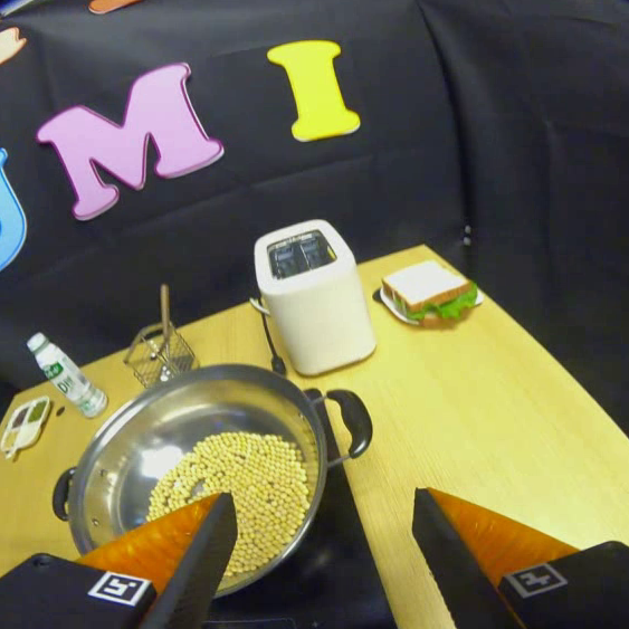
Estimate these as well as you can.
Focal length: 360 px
(1) I need the width of the white toaster at [314, 302]. Use centimetres.
Solution: 12.0 cm
(2) ok so the pot at [161, 436] and the plate at [387, 301], which one is further away from the camera in this shot
Solution: the plate
(3) From the camera, how far is the white toaster at [314, 302] (centimetres)?
Solution: 42.5 cm
(4) How far off is the plate at [387, 301] from the pot at [161, 436] (centimetres)?
Solution: 41.6 cm
